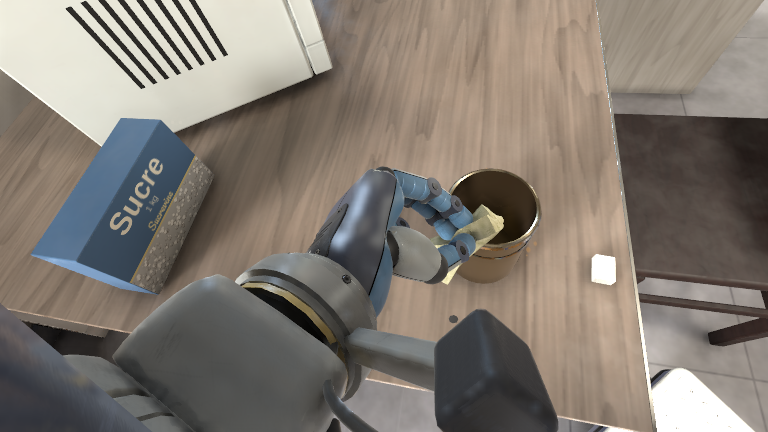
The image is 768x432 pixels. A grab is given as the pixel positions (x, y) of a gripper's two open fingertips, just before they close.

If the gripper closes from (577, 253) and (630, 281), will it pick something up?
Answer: Yes

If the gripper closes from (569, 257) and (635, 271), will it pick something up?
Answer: Yes

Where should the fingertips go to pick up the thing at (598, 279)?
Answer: [[579, 267], [624, 275]]

